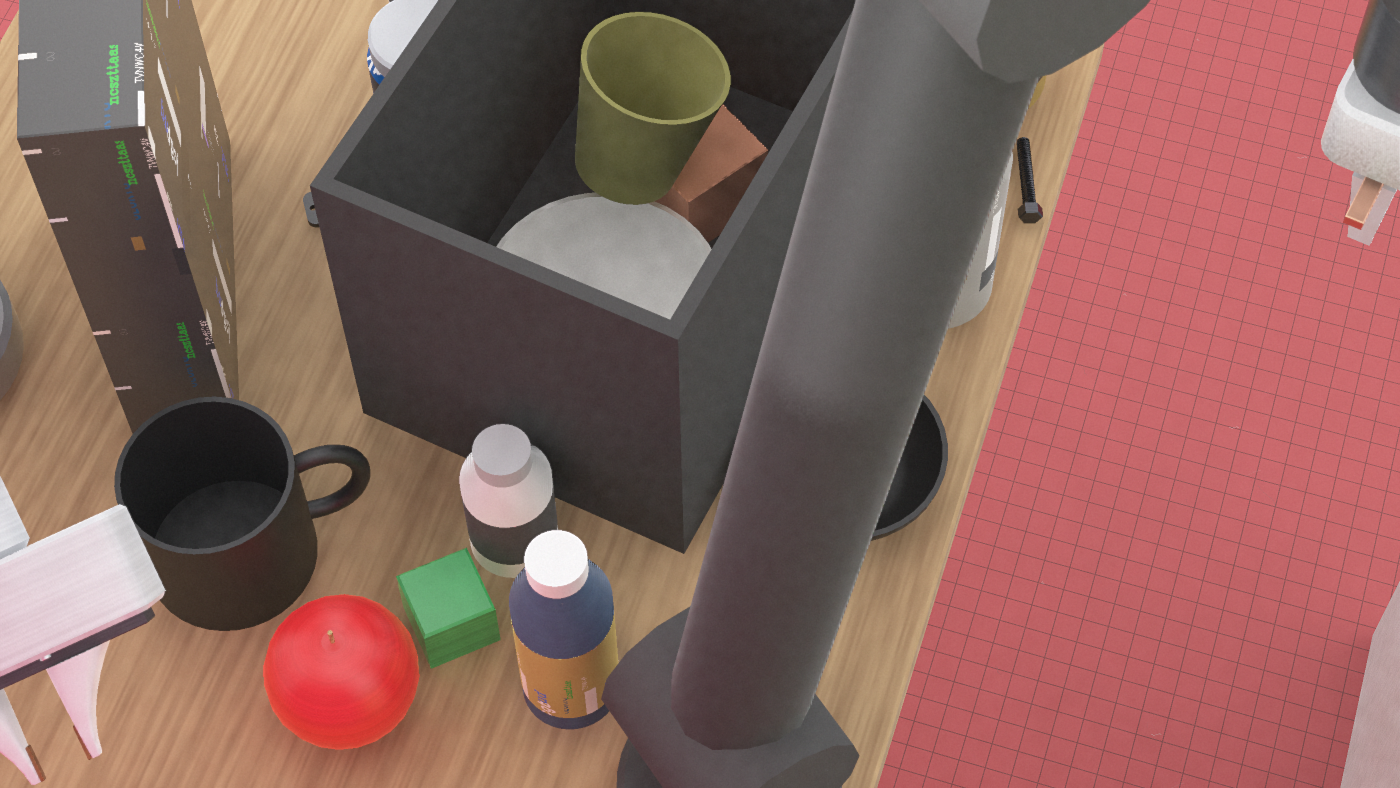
Q: Compute the depth of the spot at (592, 185) in camera coordinates. Answer in m.
A: 1.45 m
Q: Compute the depth of the bolt located at (1027, 184) in camera coordinates. Answer in m.
A: 1.53 m
Q: Compute the depth of the box located at (135, 189) in camera coordinates. Answer in m.
A: 1.26 m
Q: Compute the depth of the cube located at (448, 608) in camera coordinates. Answer in m.
A: 1.36 m
